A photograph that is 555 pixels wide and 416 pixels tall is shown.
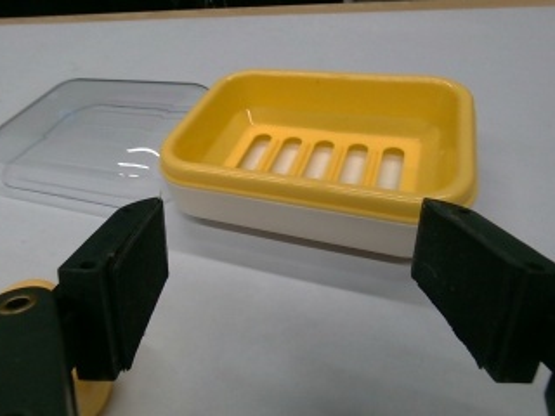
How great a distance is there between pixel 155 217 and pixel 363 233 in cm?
8.2

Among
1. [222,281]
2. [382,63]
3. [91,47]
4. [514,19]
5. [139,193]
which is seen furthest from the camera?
[91,47]

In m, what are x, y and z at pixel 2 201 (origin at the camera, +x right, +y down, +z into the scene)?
(-0.160, -0.004, 0.210)

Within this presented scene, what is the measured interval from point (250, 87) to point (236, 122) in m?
0.02

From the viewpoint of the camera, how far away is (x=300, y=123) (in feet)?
0.69

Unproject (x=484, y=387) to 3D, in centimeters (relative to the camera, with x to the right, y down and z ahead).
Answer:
(6.5, 5.6, 12.1)

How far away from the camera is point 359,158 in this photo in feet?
0.64

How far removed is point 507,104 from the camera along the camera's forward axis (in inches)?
8.97

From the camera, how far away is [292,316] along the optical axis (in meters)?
0.14

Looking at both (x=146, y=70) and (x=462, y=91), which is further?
(x=146, y=70)

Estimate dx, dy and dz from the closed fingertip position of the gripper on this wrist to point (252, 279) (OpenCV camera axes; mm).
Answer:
(-13, 23, 44)

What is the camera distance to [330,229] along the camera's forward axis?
14.8cm

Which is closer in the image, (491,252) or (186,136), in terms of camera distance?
(491,252)

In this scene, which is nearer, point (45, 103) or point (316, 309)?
point (316, 309)

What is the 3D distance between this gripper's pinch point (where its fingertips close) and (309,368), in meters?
0.05

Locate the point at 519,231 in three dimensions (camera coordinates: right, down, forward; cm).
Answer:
(10.1, 1.0, 16.3)

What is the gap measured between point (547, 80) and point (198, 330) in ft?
0.84

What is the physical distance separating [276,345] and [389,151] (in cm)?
11.3

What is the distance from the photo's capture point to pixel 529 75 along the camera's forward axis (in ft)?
0.82

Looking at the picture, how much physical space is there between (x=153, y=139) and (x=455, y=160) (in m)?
0.18

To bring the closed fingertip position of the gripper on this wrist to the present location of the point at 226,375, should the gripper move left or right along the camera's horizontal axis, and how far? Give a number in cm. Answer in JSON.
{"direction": "left", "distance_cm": 2.1}

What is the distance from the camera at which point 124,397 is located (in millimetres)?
127

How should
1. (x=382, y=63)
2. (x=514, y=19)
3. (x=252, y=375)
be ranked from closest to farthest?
(x=252, y=375), (x=382, y=63), (x=514, y=19)

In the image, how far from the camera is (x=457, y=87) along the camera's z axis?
176mm

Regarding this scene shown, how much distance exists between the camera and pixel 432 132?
18.8 centimetres

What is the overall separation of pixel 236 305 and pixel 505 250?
10.1 cm

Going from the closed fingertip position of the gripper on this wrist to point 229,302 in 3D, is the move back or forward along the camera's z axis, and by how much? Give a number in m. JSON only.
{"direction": "forward", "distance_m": 0.037}
